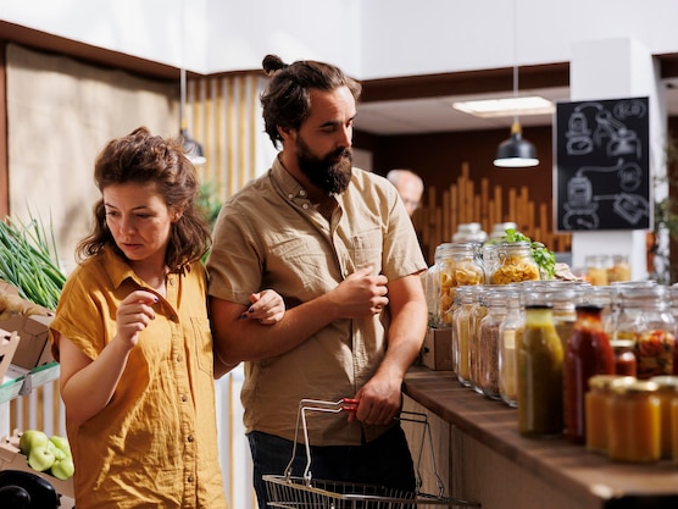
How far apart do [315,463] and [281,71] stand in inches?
37.1

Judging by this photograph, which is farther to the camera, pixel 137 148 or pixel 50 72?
pixel 50 72

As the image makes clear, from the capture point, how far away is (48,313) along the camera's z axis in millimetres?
2638

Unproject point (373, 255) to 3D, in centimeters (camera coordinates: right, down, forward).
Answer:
(9, 0, 251)

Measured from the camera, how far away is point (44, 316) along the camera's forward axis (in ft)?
8.50

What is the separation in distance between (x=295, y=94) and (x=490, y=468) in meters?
0.96

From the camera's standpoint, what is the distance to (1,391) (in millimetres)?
2154

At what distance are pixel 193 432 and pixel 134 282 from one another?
34 cm

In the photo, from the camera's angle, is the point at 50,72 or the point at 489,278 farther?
the point at 50,72

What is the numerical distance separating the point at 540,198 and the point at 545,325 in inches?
382

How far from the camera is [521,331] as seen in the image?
174 cm

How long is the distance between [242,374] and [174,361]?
82.5 inches

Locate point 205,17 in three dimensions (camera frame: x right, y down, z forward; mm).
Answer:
(-1007, -1784, 7703)

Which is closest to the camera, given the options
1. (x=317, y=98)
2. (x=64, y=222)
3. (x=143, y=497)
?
(x=143, y=497)

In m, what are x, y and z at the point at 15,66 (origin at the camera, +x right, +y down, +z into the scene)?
(-2.08, -1.20, 6.54)

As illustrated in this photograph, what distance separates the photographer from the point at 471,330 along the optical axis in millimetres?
2159

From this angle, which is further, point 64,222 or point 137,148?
point 64,222

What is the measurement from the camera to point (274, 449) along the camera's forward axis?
95.1 inches

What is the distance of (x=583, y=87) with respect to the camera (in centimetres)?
712

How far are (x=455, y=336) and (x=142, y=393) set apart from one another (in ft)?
2.33

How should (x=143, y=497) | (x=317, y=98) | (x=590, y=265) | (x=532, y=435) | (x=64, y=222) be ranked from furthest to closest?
(x=64, y=222) > (x=590, y=265) > (x=317, y=98) > (x=143, y=497) > (x=532, y=435)

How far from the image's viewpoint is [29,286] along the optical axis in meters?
2.87

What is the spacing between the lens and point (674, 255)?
427 inches
